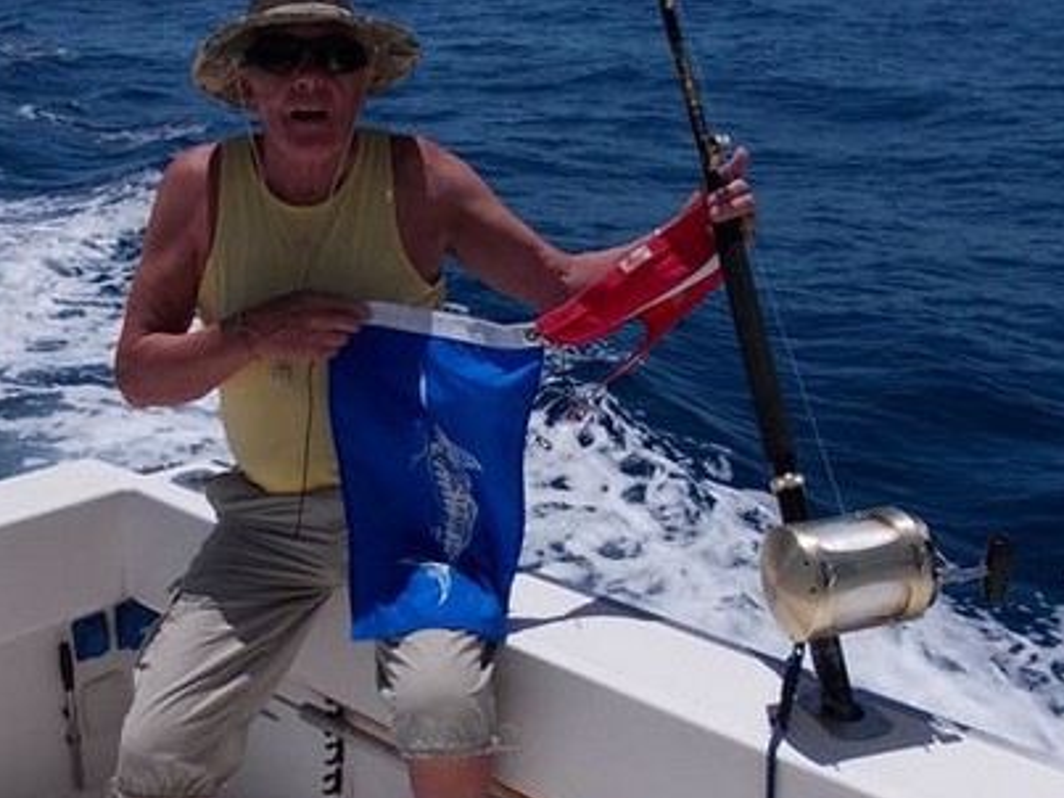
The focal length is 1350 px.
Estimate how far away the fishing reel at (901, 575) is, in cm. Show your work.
Endpoints: (763, 590), (1012, 553)
Actual size ≈ 31.1 cm
Size in the image = √((1012 - 763)² + (590 - 553)²) = 252 px
Distance = focal length × actual size / size in the image = 1350 × 31.1 / 252 = 166.6 cm
